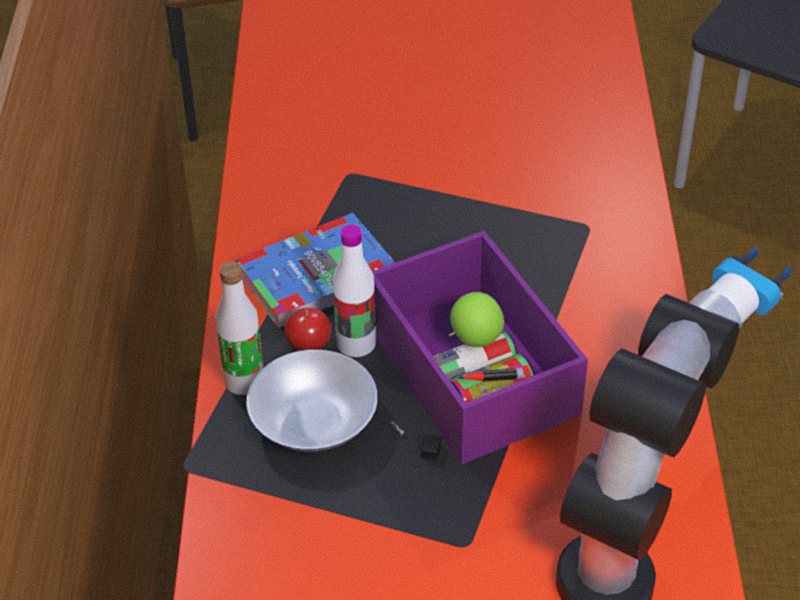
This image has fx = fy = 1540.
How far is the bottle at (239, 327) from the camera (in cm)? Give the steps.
True size ≈ 5.8 cm
Opposite edges: (217, 331), (257, 325)
Size in the image = sqrt((257 - 217)^2 + (331 - 325)^2) = 40 px
Distance = focal length * true size / size in the image = 1540 * 5.8 / 40 = 223.3 cm
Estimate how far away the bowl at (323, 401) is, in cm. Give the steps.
True size ≈ 18.6 cm
Opposite edges: (247, 401), (376, 401)
Size in the image = 376 - 247 = 129 px
Distance = focal length * true size / size in the image = 1540 * 18.6 / 129 = 222.0 cm
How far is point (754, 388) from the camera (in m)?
3.53
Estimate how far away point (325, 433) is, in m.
2.23
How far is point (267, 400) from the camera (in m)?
2.25
